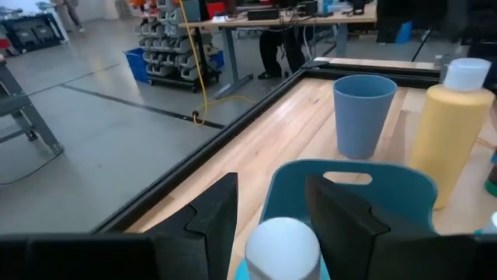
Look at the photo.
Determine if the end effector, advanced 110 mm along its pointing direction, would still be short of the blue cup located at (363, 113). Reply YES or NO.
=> YES
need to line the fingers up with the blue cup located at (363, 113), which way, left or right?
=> Right
